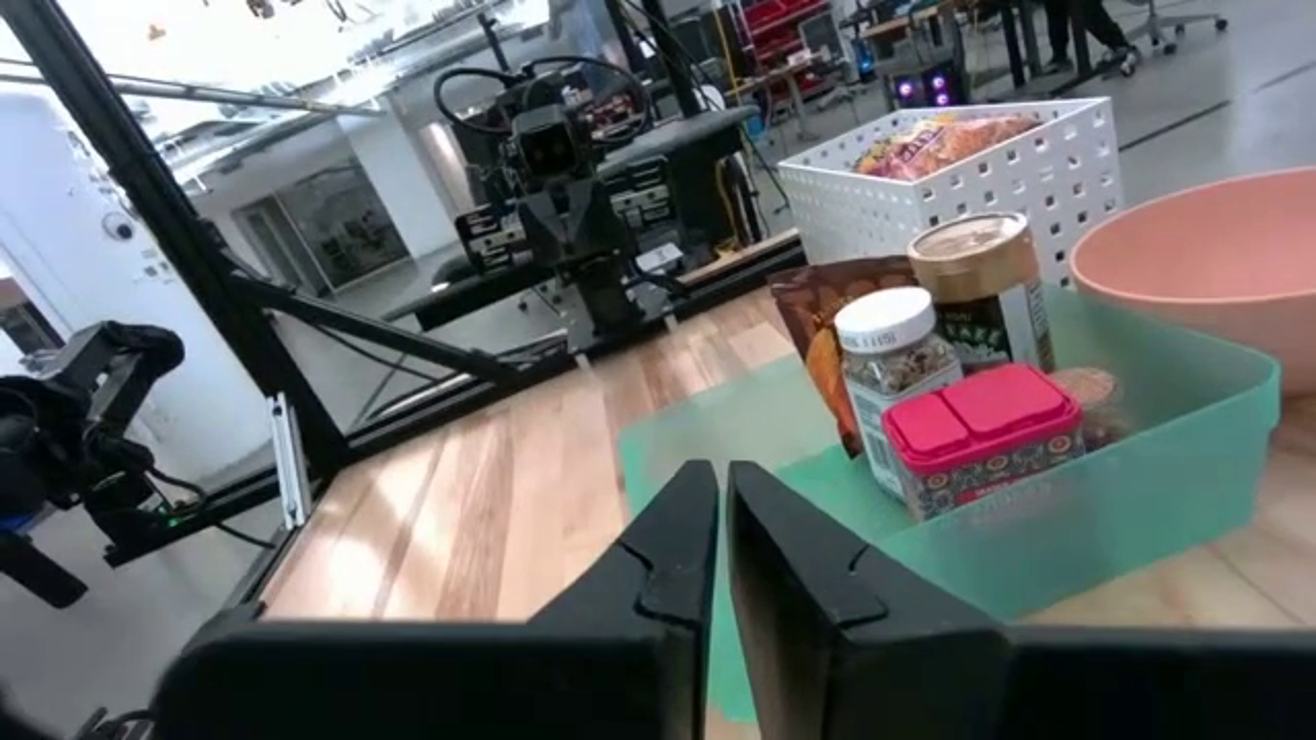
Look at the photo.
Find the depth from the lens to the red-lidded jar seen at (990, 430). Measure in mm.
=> The red-lidded jar seen at (990, 430) sits about 246 mm away.
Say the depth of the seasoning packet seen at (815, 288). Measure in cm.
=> Around 35.3 cm.
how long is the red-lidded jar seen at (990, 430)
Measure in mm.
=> Around 66 mm, longest side.
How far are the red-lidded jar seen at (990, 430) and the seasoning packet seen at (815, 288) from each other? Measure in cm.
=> I get 13.2 cm.
